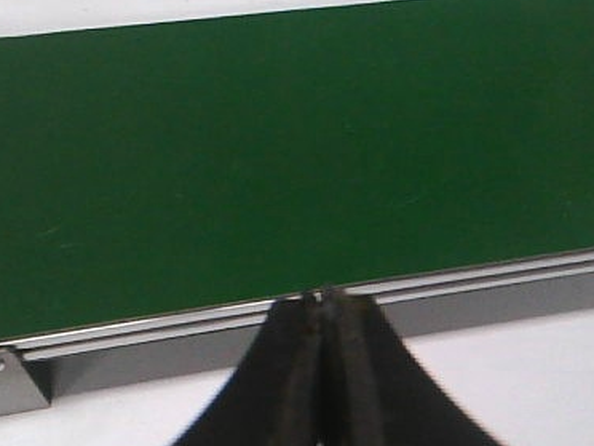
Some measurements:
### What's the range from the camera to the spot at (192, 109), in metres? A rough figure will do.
0.35 metres

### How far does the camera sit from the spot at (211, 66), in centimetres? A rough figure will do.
36 centimetres

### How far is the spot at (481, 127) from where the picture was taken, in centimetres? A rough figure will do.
35 centimetres

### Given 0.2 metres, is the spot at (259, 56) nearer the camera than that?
No

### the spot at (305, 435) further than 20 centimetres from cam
No

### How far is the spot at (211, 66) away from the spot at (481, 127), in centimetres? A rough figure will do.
13 centimetres

